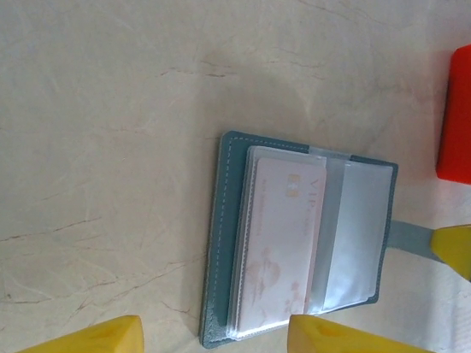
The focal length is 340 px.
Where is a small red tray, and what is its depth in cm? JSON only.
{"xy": [467, 114], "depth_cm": 27.8}
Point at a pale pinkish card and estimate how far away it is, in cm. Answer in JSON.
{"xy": [281, 247], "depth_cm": 17.3}
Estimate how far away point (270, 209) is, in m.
0.164
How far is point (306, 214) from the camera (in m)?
0.181
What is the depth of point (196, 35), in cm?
13.8
